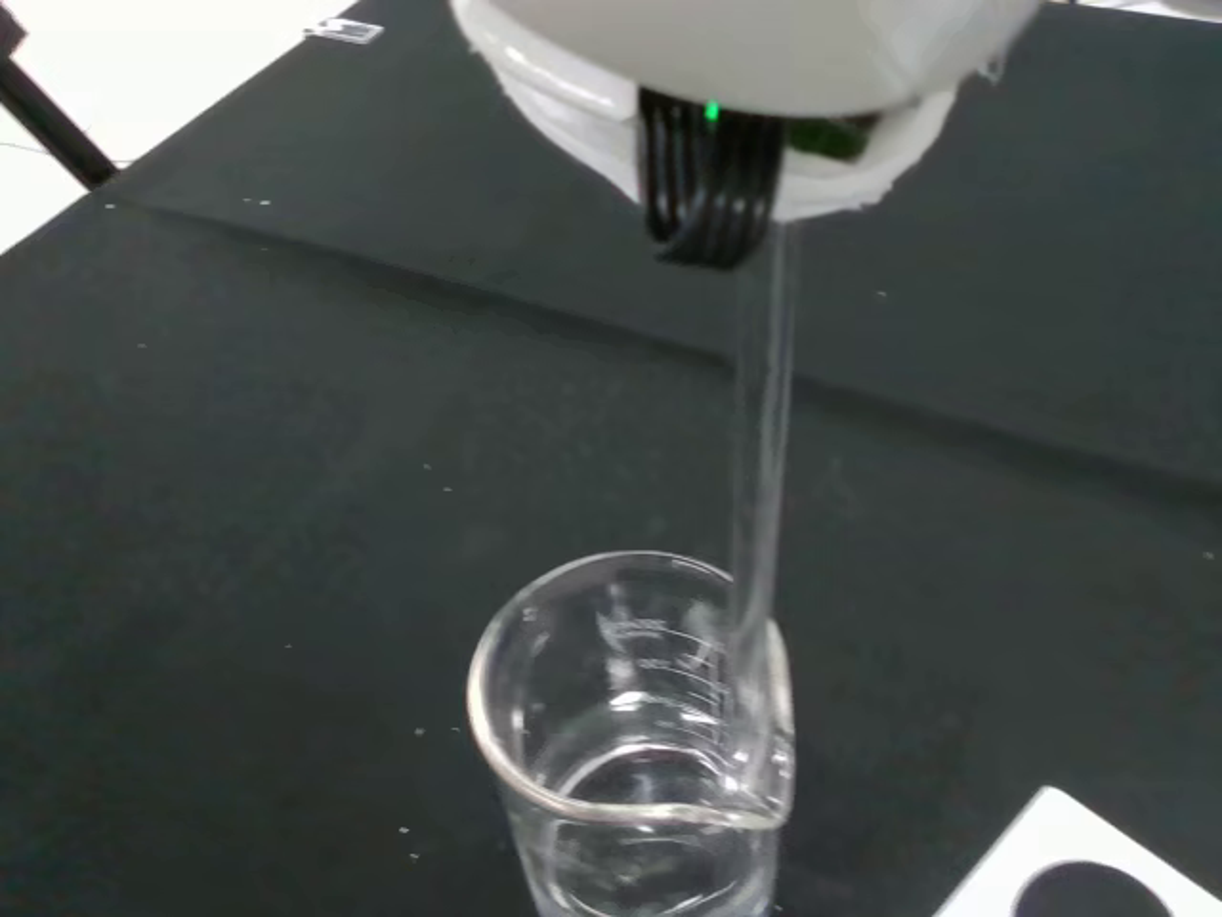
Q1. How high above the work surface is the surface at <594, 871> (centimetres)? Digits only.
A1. 6.8

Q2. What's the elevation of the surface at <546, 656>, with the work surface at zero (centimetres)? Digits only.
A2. 7.8

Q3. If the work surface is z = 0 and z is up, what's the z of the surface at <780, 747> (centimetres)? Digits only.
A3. 9.5

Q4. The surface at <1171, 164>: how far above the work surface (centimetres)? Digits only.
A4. 0.0

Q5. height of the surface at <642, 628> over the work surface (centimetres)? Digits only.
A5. 7.4

